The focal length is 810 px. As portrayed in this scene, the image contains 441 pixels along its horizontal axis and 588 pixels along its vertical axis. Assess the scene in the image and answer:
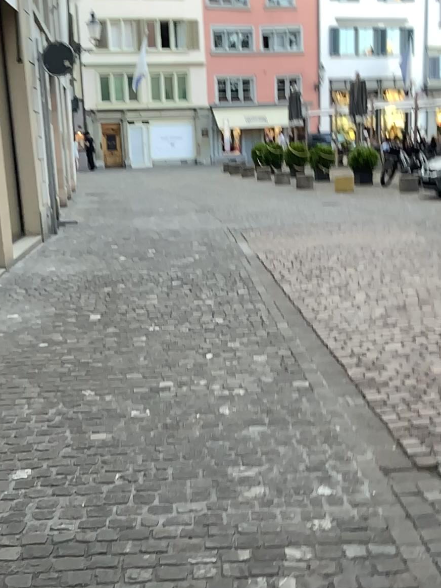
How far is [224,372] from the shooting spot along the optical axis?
4.73 m

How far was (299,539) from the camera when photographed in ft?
9.11

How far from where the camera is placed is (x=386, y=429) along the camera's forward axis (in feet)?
12.7

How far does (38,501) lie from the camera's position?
3136mm

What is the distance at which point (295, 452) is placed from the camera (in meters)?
3.58

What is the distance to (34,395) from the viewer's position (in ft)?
14.6

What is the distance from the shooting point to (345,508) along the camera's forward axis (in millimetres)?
3003

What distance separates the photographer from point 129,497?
10.3 feet

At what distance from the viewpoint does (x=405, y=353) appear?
15.7ft
